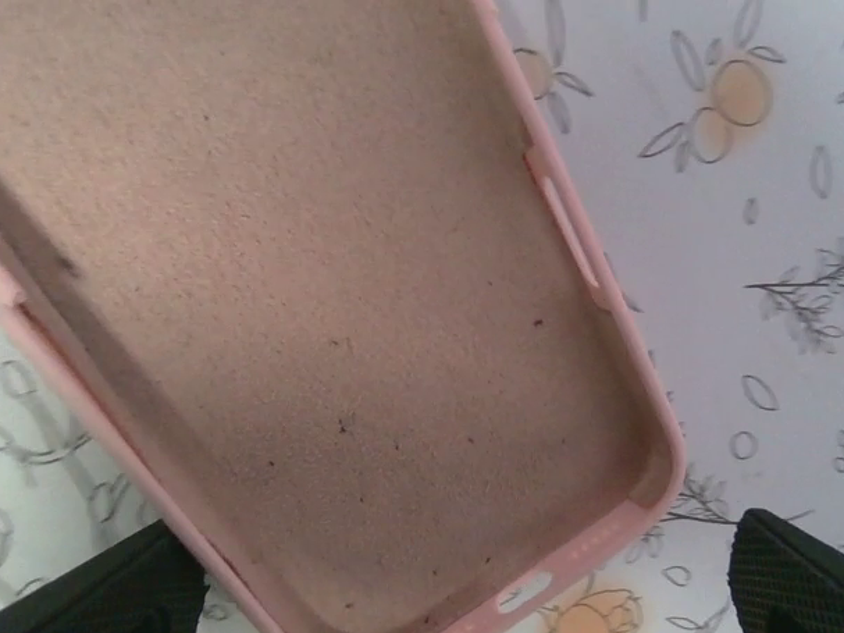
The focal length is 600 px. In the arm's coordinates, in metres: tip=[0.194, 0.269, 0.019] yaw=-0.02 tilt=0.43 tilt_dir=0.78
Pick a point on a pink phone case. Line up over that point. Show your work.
Pink phone case: pixel (460, 615)
Spot straight below the gripper: (452, 517)
Offset right in the picture ≈ 0.001 m
Offset up in the picture ≈ -0.020 m
Picture right, in the arm's axes = (cos(yaw), sin(yaw)) = (cos(-0.02), sin(-0.02)) = (1.000, -0.020)
Picture up, in the arm's axes = (-sin(yaw), cos(yaw)) = (0.020, 1.000)
Move = offset right * picture right + offset up * picture up = 0.001 * (1.000, -0.020) + (-0.020) * (0.020, 1.000) = (0.001, -0.020) m
Goal = tip + move = (0.194, 0.269) + (0.001, -0.020) = (0.195, 0.249) m
Length of the move = sqrt(0.001^2 + (-0.020)^2) = 0.02002 m
Lined up already (within 0.02 m)? 0.02002 >= 0.02, so no
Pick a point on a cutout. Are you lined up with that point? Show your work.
Cutout: pixel (530, 587)
Spot straight below the gripper: (452, 517)
Offset right in the picture ≈ 0.015 m
Offset up in the picture ≈ -0.017 m
Picture right, in the arm's axes = (cos(yaw), sin(yaw)) = (cos(-0.02), sin(-0.02)) = (1.000, -0.020)
Picture up, in the arm's axes = (-sin(yaw), cos(yaw)) = (0.020, 1.000)
Move = offset right * picture right + offset up * picture up = 0.015 * (1.000, -0.020) + (-0.017) * (0.020, 1.000) = (0.015, -0.017) m
Goal = tip + move = (0.194, 0.269) + (0.015, -0.017) = (0.209, 0.252) m
Length of the move = sqrt(0.015^2 + (-0.017)^2) = 0.023 m
Lined up (within 0.02 m)? 0.023 >= 0.02, so no
